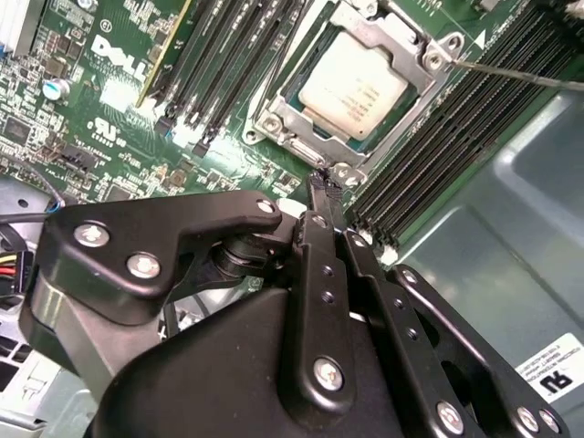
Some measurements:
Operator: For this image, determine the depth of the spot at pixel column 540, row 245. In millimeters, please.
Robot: 156 mm.
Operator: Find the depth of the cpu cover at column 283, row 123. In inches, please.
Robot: 7.3 in.
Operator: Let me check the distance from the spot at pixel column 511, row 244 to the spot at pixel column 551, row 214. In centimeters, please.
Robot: 2.1 cm.
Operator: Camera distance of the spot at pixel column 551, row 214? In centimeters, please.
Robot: 16.0 cm.
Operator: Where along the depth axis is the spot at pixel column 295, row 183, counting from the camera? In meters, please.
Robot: 0.208 m.
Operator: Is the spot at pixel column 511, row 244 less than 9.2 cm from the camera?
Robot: No.
